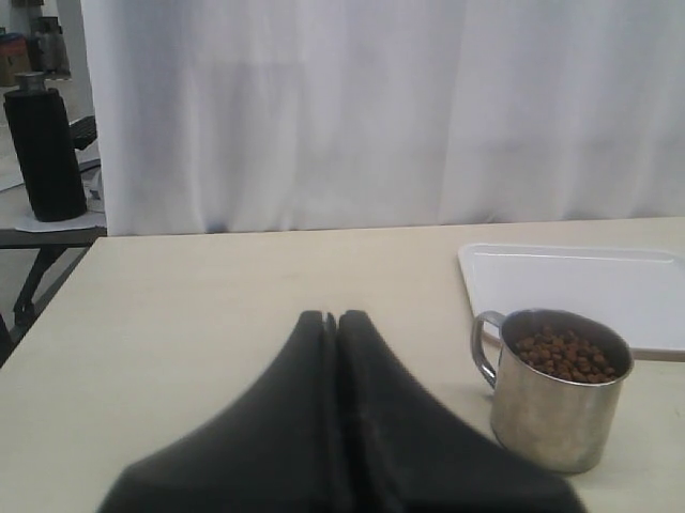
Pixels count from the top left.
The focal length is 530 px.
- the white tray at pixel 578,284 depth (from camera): 0.574 m.
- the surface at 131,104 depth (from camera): 0.613 m.
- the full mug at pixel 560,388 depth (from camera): 0.320 m.
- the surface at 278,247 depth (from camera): 0.659 m.
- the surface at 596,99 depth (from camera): 0.671 m.
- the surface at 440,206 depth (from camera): 0.712 m.
